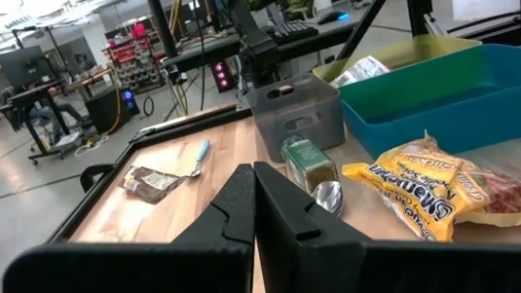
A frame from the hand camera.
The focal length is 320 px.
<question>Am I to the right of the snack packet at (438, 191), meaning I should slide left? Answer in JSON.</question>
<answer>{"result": false}</answer>
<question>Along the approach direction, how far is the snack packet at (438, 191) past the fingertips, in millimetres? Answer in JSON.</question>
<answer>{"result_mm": 135}</answer>
